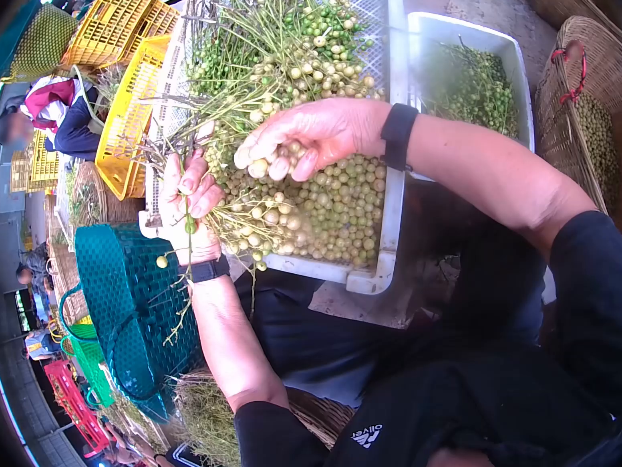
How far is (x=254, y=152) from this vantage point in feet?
0.748

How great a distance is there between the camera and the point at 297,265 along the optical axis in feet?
1.252

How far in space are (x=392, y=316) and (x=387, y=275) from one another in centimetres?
43.4

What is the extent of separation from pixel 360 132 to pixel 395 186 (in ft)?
0.369

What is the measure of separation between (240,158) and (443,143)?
19.6 cm

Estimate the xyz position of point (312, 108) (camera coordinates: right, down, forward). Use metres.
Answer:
(0.001, -0.115, 0.208)

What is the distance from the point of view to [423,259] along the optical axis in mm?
632

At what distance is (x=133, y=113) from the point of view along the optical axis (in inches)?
30.56

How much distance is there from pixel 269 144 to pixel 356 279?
8.08 inches

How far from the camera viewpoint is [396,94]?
0.280 metres

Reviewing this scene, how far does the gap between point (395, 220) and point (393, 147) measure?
0.130 meters

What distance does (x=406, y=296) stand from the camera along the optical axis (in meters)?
0.656

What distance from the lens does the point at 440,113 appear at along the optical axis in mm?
408

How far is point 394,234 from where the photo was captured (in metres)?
0.322

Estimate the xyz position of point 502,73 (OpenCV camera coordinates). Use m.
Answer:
(0.440, -0.372, 0.346)

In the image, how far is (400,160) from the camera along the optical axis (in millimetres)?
219

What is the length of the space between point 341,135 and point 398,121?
60 millimetres

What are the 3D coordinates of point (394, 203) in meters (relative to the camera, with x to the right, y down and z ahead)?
(0.111, -0.040, 0.313)
